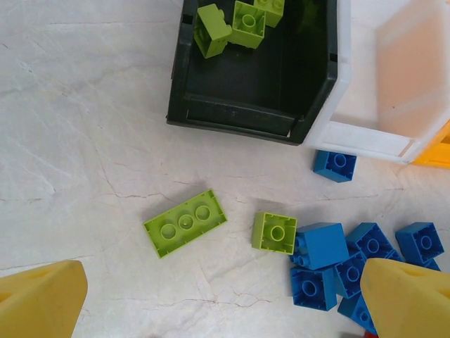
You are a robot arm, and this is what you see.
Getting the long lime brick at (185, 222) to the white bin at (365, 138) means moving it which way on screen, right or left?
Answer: Right.
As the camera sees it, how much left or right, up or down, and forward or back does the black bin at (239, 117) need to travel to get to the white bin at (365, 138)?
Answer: Right: 11.8 cm, down: 1.3 cm, forward: 2.9 cm.
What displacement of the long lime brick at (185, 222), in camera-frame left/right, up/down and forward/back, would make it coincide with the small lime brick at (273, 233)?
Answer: Right: 7.7 cm, down: 1.2 cm, forward: 1.2 cm.
